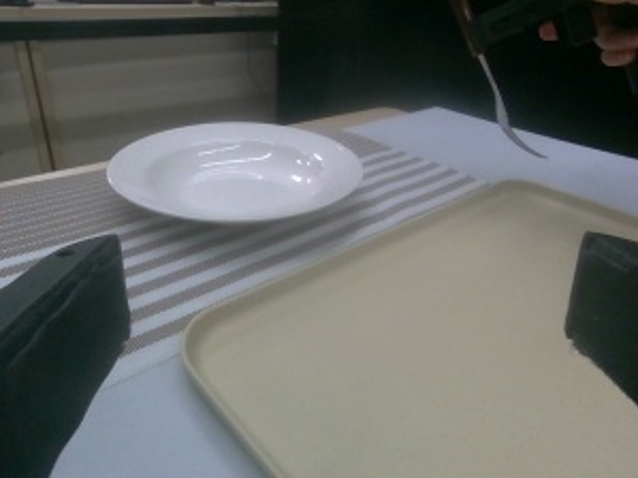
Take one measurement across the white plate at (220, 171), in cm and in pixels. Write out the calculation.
Physical span ≈ 20.8 cm
Edges: (107, 171), (361, 171)
Apparent span = 361 - 107 = 254 px
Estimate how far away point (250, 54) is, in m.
1.802
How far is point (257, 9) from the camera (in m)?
1.715
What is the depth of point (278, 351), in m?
0.247
